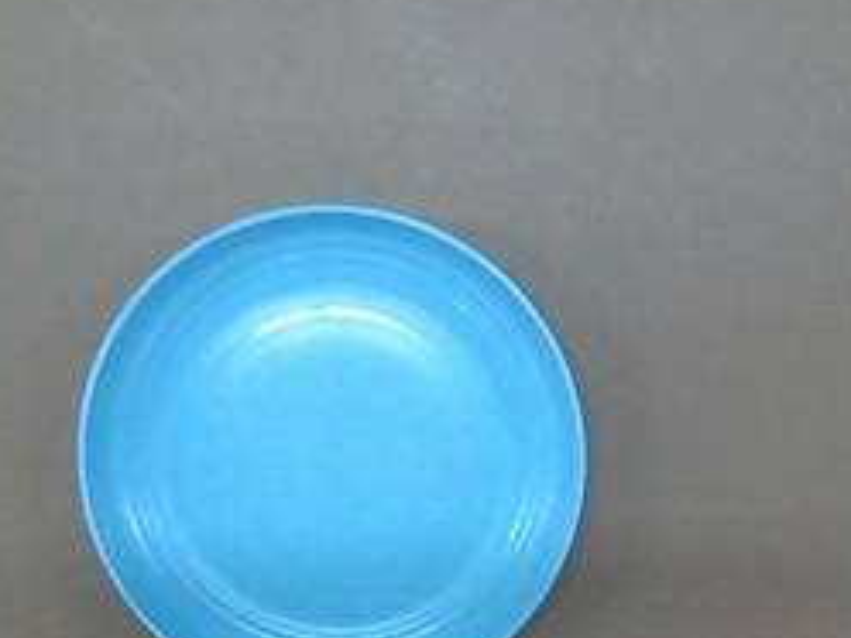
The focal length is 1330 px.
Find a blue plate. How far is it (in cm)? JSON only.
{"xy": [327, 457], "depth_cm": 53.4}
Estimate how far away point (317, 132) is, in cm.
51.8
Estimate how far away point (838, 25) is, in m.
0.507
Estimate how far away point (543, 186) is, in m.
0.520
